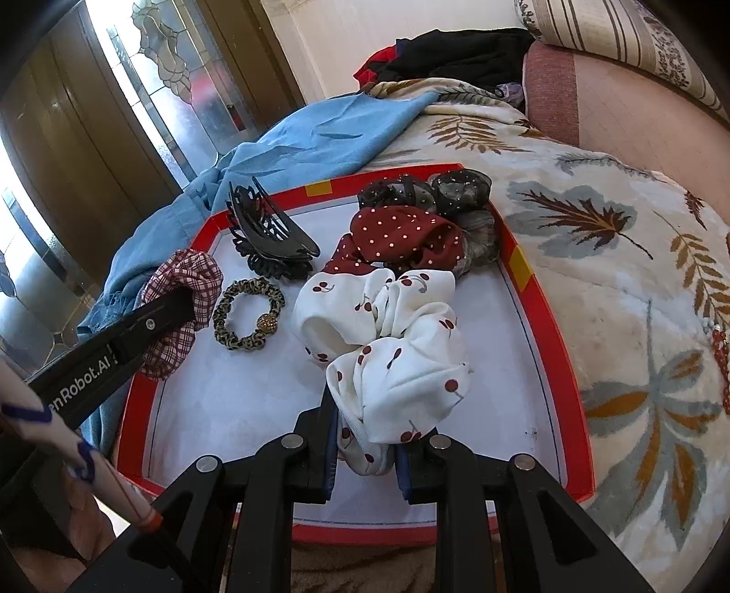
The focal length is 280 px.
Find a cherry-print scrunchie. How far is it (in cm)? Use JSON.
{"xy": [386, 338], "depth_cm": 9.2}
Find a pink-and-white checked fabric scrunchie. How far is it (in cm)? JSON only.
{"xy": [191, 268], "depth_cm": 12.9}
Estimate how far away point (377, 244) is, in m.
0.134
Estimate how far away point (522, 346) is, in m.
0.134
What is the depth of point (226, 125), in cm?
73.2
